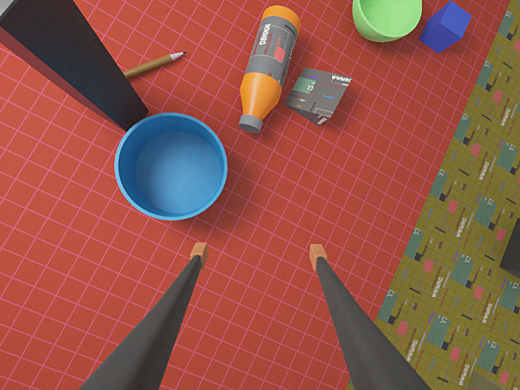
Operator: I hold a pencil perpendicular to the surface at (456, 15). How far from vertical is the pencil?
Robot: 0 deg
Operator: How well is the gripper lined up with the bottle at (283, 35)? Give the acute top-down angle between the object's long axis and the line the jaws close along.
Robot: 74 deg
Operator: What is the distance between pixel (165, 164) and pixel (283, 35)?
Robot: 23 centimeters
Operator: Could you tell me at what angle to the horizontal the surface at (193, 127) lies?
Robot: 88 deg
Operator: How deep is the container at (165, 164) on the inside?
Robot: 6 centimeters
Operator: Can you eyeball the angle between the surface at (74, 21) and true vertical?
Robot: 0 deg
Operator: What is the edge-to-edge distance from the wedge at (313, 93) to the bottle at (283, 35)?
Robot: 2 centimeters
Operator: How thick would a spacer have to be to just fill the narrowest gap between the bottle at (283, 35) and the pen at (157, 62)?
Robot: 9 centimeters
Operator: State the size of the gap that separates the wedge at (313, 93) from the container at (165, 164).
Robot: 12 centimeters
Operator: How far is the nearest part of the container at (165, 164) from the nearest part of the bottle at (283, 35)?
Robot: 4 centimeters
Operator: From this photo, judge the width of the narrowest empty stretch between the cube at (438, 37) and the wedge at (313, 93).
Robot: 17 centimeters
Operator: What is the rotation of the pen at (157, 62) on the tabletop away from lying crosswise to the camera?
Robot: 27 deg
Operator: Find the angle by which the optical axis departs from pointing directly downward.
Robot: 10 deg
